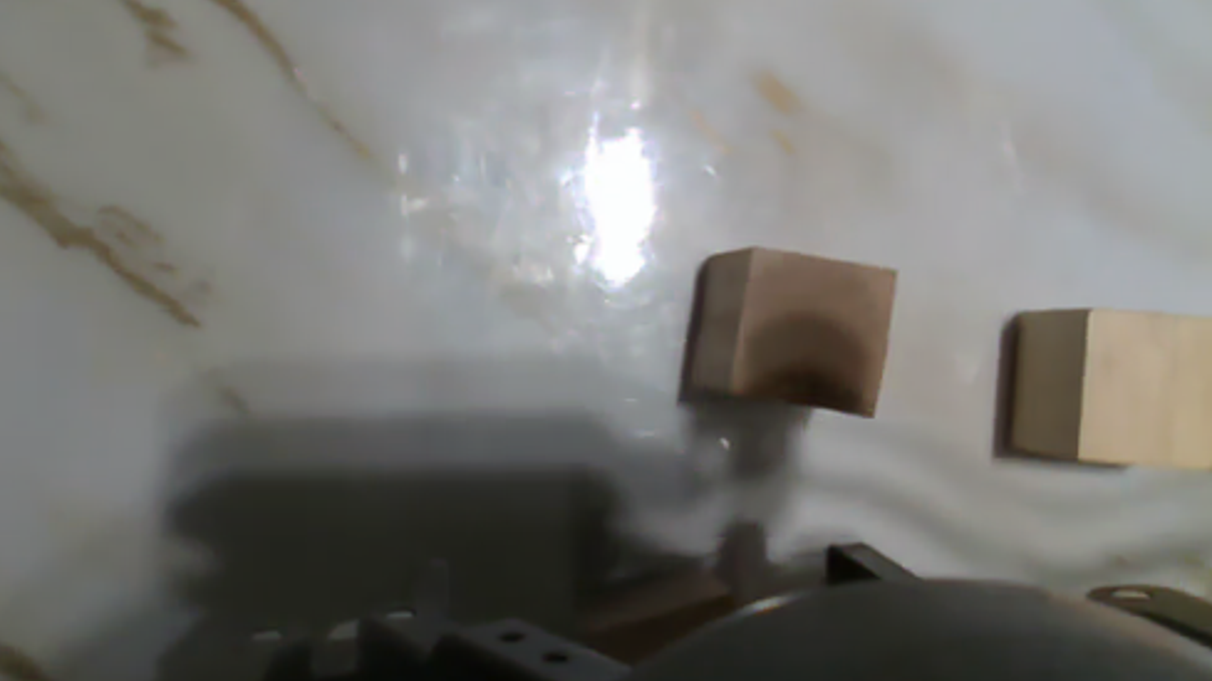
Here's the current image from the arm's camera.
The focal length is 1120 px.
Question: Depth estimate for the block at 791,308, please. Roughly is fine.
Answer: 9 in

